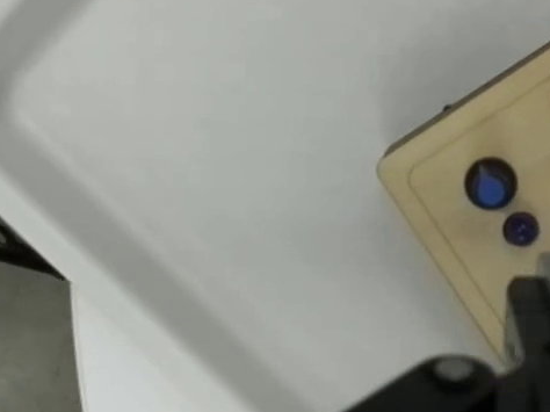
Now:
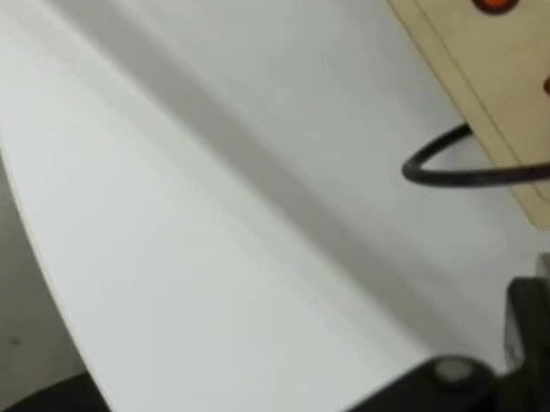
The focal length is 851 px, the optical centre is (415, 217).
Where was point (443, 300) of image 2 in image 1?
out of view
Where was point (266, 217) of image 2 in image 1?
out of view
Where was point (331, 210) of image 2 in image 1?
out of view
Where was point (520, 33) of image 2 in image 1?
out of view
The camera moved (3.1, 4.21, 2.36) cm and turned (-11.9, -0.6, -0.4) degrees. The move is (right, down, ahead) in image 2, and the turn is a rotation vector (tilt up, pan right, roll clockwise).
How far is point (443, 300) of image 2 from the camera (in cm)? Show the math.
Match in image 1: out of view, so can't triangulate
Depth ≈ 30.1 cm
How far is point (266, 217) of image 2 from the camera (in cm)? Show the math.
Match in image 1: out of view, so can't triangulate
Depth ≈ 28.1 cm
